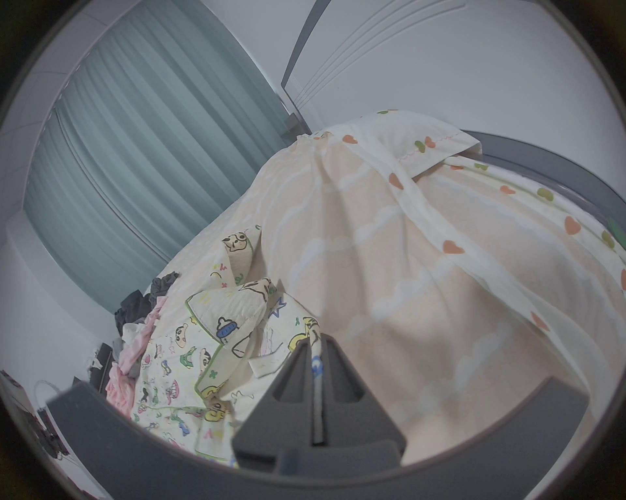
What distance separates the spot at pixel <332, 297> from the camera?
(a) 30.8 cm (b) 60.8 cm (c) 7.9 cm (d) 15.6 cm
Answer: (d)
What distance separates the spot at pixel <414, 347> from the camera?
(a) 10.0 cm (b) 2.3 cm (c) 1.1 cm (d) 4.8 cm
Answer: (a)
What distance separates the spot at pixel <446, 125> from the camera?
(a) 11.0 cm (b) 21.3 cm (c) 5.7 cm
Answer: (b)
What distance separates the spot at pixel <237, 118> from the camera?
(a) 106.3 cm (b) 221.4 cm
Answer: (a)
